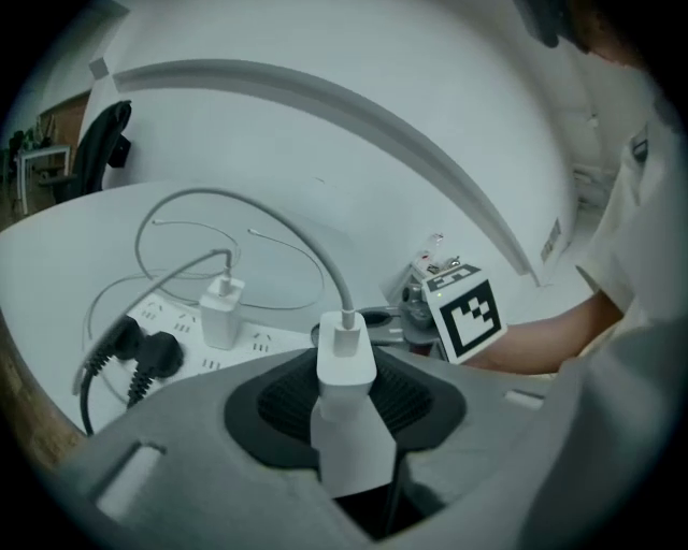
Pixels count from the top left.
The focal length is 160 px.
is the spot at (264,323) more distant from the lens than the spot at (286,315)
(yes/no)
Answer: no
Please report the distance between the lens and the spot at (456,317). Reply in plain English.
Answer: Roughly 112 millimeters.
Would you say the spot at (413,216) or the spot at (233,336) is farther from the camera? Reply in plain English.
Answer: It's the spot at (413,216).
